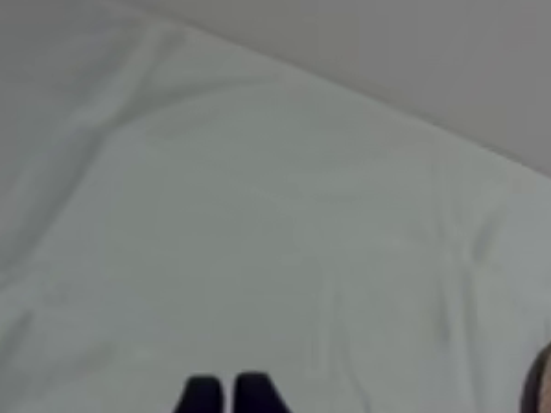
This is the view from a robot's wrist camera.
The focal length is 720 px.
lens-to-point (446,196) distance	58.3 cm
point (109,399)-to-point (504,65) depth gap	33.7 cm
camera range to point (316,8)	64.8 cm
depth of point (327,412)	36.4 cm
viewer distance to point (371,257)	48.1 cm
